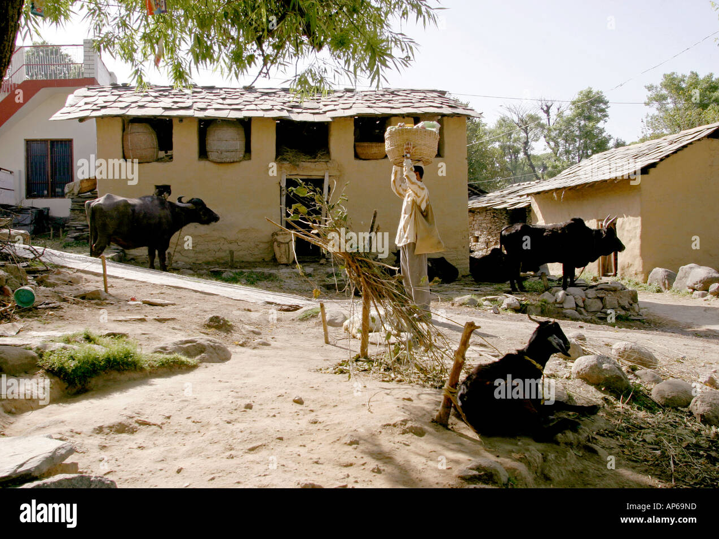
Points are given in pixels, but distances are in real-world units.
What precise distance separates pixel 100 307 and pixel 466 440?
16.2ft

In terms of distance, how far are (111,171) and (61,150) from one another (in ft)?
21.1

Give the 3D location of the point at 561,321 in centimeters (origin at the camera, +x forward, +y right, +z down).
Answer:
(893, 366, 94)

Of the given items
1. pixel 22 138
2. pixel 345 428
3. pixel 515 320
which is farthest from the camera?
pixel 22 138

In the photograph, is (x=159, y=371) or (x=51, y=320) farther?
(x=51, y=320)

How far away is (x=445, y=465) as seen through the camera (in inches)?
113

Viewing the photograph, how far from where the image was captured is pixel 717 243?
13.4m

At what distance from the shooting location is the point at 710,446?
3.95 m

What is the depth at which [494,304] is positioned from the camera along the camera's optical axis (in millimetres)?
9461

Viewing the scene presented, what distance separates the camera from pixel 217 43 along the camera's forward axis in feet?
16.7

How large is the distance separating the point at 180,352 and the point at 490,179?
2641cm

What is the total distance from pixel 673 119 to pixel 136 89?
84.7 feet

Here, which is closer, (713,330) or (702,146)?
(713,330)

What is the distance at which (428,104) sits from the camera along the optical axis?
1408 cm

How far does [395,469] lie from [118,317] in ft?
13.9

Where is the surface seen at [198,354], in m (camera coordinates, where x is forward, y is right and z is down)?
(4.68, -1.53, 0.81)

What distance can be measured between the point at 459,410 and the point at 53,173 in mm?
18923

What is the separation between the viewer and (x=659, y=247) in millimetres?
12992

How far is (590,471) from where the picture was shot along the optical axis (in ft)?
11.1

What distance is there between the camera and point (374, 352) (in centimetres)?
501

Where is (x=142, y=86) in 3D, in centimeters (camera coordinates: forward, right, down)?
(558, -246, -208)

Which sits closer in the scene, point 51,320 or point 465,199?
point 51,320

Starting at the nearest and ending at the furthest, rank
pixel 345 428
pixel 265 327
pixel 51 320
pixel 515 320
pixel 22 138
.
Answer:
pixel 345 428, pixel 51 320, pixel 265 327, pixel 515 320, pixel 22 138
